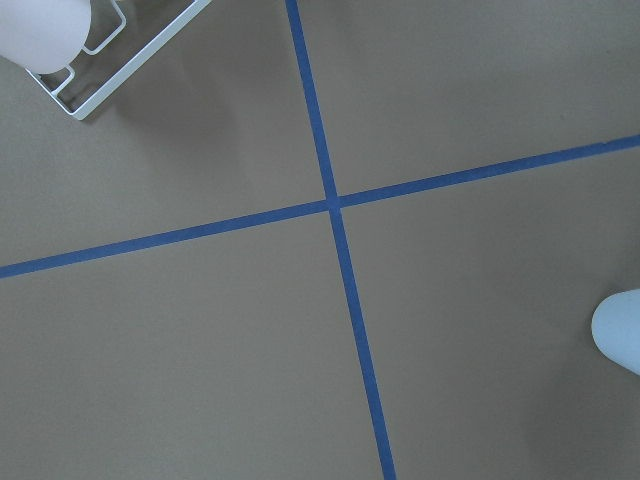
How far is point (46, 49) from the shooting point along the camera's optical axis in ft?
1.023

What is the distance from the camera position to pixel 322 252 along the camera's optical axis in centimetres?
39.3

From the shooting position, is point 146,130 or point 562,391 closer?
point 562,391

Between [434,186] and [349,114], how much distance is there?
9.5 cm

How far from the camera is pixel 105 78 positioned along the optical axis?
411mm

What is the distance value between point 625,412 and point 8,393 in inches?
20.18

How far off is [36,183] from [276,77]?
23.0 centimetres

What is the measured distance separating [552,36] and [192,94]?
0.315m

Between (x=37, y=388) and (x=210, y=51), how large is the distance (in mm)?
326

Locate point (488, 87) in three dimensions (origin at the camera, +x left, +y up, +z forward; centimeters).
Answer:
(-14.3, 13.3, 39.7)

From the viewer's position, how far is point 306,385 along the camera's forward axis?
0.385 metres

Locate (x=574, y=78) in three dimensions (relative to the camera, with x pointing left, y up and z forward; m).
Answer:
(-0.216, 0.140, 0.394)

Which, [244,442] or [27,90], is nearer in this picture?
[244,442]

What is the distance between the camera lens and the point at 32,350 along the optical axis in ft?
1.301

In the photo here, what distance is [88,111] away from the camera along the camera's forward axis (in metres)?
0.409

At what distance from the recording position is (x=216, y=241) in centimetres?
39.7

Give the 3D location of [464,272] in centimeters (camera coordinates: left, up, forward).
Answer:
(-12.0, -2.5, 38.7)

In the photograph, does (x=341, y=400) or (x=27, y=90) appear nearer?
(x=341, y=400)

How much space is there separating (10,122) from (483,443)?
1.610 feet

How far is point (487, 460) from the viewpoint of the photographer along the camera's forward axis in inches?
14.76

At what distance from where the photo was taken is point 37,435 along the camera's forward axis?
391mm
